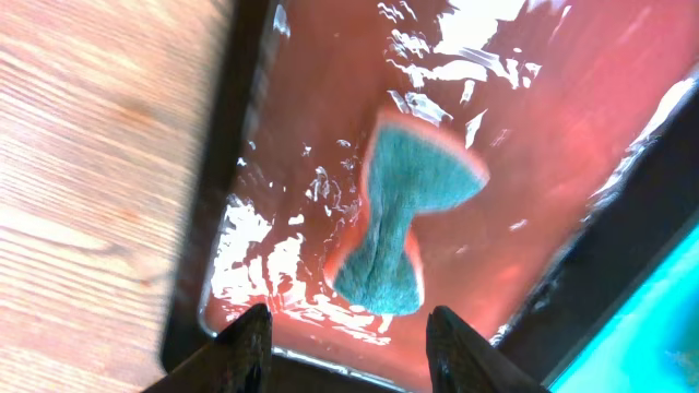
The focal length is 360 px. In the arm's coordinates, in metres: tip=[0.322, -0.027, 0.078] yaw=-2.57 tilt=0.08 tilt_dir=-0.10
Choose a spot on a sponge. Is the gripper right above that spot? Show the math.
Sponge: at (423, 175)
Spot straight below the gripper: (359, 211)
Error right in the image ~ 0.026 m
Error up in the image ~ 0.020 m
Image right, in the arm's axes = (cos(yaw), sin(yaw)) = (cos(-2.57), sin(-2.57)) = (-0.841, -0.541)
Image up, in the arm's axes = (-sin(yaw), cos(yaw)) = (0.541, -0.841)
Move = error right * image right + error up * image up = 0.026 * (-0.841, -0.541) + 0.020 * (0.541, -0.841) = (-0.011, -0.031) m
Goal = tip + move = (0.322, -0.027) + (-0.011, -0.031) = (0.311, -0.058) m
Distance to move = sqrt((-0.011)**2 + (-0.031)**2) = 0.033 m
Lined up (within 0.02 m)? 0.033 >= 0.02, so no
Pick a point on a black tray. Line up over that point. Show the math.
Black tray: at (644, 223)
Spot straight below the gripper: (359, 211)
Error right in the image ~ 0.125 m
Error up in the image ~ -0.001 m
Image right, in the arm's axes = (cos(yaw), sin(yaw)) = (cos(-2.57), sin(-2.57)) = (-0.841, -0.541)
Image up, in the arm's axes = (-sin(yaw), cos(yaw)) = (0.541, -0.841)
Move = error right * image right + error up * image up = 0.125 * (-0.841, -0.541) + (-0.001) * (0.541, -0.841) = (-0.106, -0.067) m
Goal = tip + move = (0.322, -0.027) + (-0.106, -0.067) = (0.216, -0.094) m
Distance to move = sqrt((-0.106)**2 + (-0.067)**2) = 0.125 m
Lined up before the move (within 0.02 m)? 0.125 >= 0.02, so no
